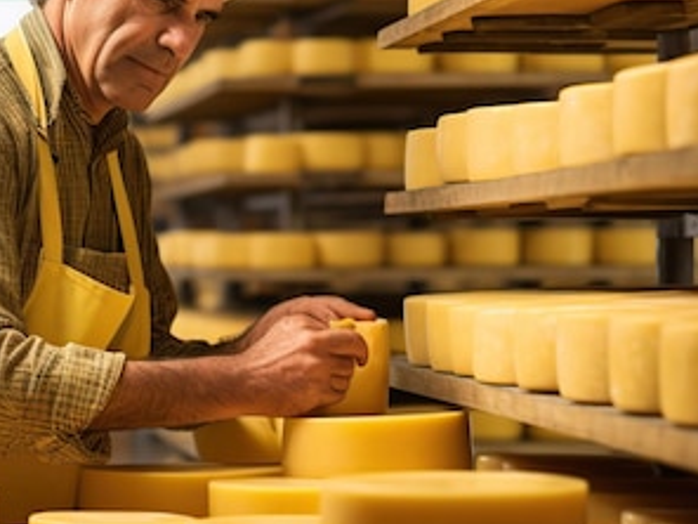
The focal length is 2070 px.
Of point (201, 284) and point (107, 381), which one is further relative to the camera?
point (201, 284)

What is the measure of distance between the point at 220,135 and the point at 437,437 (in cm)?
523

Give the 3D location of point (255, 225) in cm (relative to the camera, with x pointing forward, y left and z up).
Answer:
(797, 36, 14)

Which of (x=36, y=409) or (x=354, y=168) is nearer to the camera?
(x=36, y=409)

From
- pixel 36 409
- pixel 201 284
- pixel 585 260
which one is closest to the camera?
pixel 36 409

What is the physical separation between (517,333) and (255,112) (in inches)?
191

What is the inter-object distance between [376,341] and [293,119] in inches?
138

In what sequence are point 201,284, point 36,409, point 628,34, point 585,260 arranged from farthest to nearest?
point 201,284
point 585,260
point 628,34
point 36,409

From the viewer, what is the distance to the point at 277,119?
7.38m

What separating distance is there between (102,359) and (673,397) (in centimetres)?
102

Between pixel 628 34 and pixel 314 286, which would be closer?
pixel 628 34

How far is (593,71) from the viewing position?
615cm

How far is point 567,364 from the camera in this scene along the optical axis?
8.91 feet

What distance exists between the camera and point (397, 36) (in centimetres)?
364

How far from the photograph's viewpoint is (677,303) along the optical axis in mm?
2873

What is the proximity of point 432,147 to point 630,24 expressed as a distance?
1.32 feet

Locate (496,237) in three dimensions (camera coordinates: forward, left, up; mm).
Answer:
(6306, -445, 75)

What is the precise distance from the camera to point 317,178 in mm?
6533

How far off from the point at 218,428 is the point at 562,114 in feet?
3.02

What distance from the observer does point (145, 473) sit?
3161mm

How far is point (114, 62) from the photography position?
341 cm

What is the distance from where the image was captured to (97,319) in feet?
11.1

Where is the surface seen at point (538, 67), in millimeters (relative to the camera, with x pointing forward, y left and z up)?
(6280, -571, 586)
